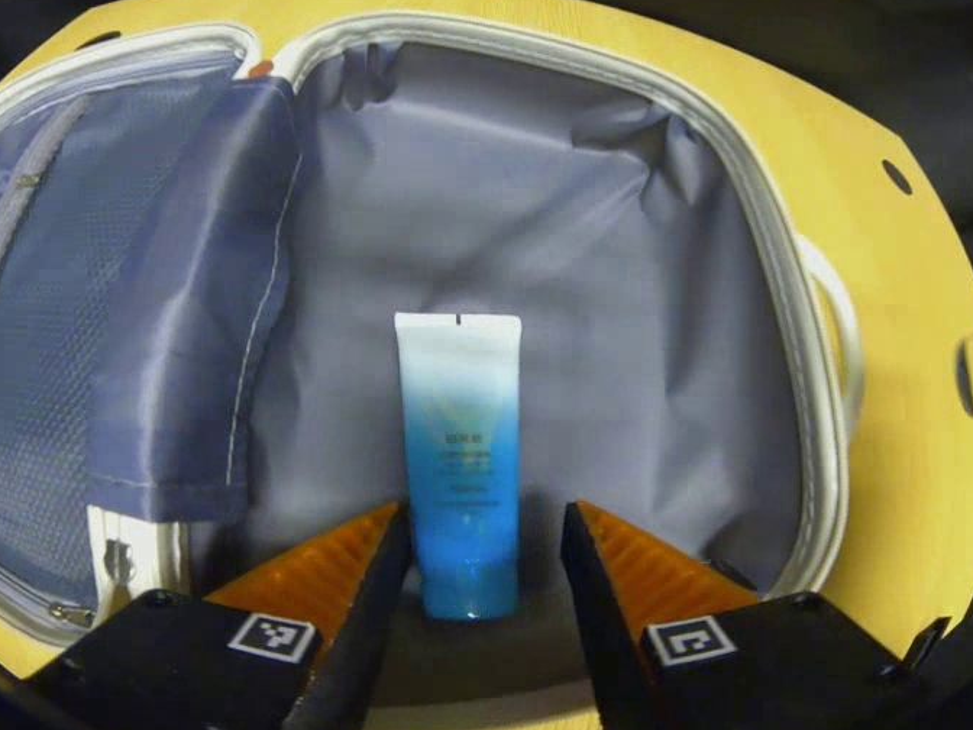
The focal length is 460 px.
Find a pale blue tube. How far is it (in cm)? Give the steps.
Position in the image: (466, 509)
Edges: (407, 466), (517, 466)
Size in pixels = 517 - 407 = 110 px
Physical size ~ 3.5 cm
Distance = focal length * physical size / size in pixels = 460 * 3.5 / 110 = 14.6 cm
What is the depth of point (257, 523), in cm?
13.1
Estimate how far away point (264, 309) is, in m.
0.128
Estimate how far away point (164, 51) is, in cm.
14.0
